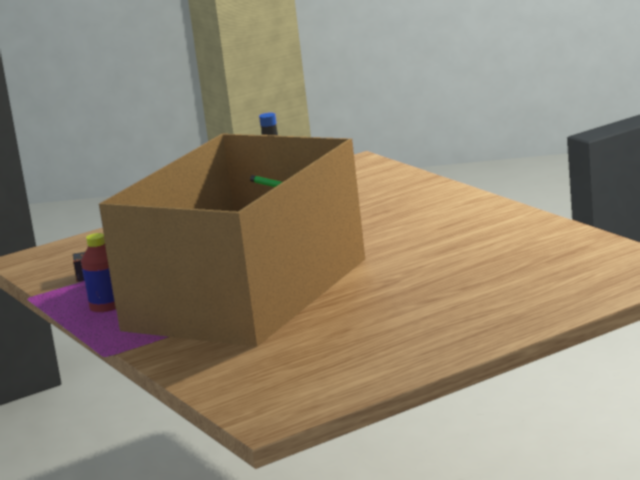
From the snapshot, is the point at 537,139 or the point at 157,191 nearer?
the point at 157,191

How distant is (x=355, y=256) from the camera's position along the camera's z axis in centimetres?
273.1

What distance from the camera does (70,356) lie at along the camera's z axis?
4.113m

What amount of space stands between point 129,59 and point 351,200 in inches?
105.08

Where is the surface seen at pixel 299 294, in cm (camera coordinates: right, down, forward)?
(-3.3, 8.8, 256.4)

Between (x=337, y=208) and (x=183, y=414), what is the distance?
0.522 m

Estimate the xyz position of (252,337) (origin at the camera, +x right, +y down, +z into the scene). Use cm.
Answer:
(-10.4, 15.1, 245.4)

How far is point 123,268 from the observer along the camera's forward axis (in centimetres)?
252.9

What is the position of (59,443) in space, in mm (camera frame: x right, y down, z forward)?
(-597, 467, 3636)

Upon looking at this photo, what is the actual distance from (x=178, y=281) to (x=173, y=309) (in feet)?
0.172

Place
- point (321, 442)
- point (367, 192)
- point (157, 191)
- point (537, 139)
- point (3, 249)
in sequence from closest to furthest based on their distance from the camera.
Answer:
point (321, 442), point (157, 191), point (367, 192), point (3, 249), point (537, 139)

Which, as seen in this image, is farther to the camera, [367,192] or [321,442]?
[367,192]

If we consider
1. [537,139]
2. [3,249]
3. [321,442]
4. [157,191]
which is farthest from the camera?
[537,139]

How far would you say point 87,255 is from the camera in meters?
2.648

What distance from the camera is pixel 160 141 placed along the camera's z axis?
17.460 ft

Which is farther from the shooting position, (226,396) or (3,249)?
(3,249)

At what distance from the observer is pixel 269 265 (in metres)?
2.473

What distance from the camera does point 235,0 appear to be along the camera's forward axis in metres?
5.025

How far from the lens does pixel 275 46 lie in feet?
16.864

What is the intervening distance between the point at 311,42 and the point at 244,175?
2425mm

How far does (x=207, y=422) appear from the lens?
2236 millimetres

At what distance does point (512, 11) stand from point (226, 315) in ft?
9.492

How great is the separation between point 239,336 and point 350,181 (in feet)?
1.258
